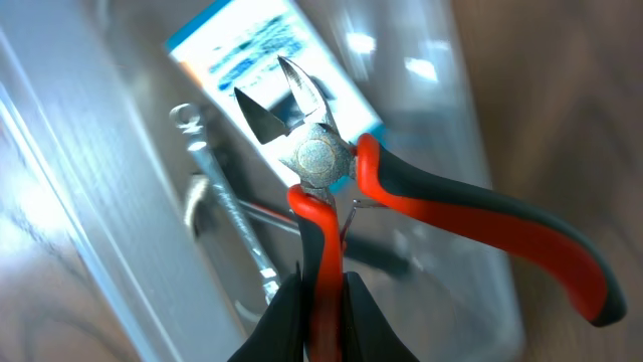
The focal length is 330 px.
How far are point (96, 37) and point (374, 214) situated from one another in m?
0.232

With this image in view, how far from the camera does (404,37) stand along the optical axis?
0.243 metres

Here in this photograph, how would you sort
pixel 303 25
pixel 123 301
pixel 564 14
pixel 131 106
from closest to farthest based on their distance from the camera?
pixel 303 25 < pixel 131 106 < pixel 123 301 < pixel 564 14

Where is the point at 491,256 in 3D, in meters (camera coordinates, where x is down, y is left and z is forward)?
(0.069, -0.155, 0.290)

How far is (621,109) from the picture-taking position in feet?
0.939

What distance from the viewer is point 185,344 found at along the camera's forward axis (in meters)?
0.256

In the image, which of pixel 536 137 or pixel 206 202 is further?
pixel 536 137

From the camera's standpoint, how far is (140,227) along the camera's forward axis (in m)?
0.235

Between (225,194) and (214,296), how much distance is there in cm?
8.2

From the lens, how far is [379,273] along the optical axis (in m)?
0.274

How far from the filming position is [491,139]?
0.890ft

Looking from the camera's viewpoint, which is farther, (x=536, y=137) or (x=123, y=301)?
(x=536, y=137)

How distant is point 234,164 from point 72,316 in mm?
164

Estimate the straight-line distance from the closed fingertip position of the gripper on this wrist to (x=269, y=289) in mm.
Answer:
176

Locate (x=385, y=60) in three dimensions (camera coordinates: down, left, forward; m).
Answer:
(-0.089, -0.050, 0.244)

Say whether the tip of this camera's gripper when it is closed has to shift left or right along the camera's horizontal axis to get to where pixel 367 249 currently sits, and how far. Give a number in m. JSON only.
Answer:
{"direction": "right", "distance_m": 0.040}

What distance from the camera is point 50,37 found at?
0.681 ft

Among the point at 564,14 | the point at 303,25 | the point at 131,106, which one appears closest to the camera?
the point at 303,25

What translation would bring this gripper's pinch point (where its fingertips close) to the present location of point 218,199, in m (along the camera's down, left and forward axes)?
(-0.020, 0.073, 0.145)

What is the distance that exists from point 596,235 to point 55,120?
1.498 feet

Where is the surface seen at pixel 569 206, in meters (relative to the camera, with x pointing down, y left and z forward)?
(0.025, -0.229, 0.295)

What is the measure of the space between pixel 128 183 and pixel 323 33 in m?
0.174

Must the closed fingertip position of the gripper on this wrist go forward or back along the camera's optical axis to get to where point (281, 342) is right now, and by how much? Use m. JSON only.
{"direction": "back", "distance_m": 0.035}

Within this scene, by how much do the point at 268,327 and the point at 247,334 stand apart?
0.741ft

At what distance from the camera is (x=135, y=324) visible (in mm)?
246

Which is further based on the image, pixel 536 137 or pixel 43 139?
pixel 536 137

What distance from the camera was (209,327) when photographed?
0.257 m
